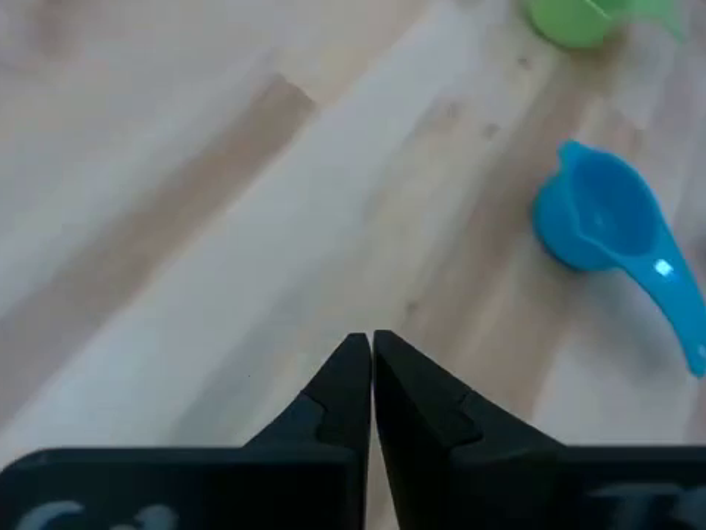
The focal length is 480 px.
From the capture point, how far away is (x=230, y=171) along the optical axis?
0.22 meters

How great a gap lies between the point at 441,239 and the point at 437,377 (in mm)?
177

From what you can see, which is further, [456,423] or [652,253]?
[652,253]

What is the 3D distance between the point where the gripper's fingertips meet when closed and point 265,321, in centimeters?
9.9

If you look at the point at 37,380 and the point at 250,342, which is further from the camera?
the point at 250,342

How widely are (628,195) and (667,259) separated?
42 mm

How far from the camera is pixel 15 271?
0.560 ft

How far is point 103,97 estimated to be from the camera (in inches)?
8.22

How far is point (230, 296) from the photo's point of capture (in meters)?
0.20

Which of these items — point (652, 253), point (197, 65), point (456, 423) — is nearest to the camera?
point (456, 423)

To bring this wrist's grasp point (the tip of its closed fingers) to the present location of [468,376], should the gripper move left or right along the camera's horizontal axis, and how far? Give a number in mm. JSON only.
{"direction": "right", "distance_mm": 51}

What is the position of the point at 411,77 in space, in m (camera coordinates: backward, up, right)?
(-0.287, 0.112, 0.034)

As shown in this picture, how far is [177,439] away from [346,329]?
83mm

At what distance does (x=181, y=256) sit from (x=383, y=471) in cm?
12.2

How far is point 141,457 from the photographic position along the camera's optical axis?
0.03 m

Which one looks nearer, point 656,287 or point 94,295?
point 94,295

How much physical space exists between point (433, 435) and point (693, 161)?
1.306ft

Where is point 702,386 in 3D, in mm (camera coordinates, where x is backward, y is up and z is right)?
(-283, -70, 200)

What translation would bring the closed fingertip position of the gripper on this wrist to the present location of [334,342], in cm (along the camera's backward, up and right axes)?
(-9.9, -1.4, -1.2)

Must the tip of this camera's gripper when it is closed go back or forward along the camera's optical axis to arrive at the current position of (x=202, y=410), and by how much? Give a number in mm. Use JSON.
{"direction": "forward", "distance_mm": 69}

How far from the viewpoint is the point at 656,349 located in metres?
0.28

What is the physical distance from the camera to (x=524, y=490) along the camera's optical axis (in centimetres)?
4.2

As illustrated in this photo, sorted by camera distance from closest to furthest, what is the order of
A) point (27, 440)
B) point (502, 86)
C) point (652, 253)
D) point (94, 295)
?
point (27, 440) < point (94, 295) < point (652, 253) < point (502, 86)

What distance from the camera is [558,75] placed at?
0.34m

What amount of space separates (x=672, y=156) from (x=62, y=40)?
1.293ft

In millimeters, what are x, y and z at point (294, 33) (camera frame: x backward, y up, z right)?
(-266, 130, -33)

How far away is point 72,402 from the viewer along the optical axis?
0.534 ft
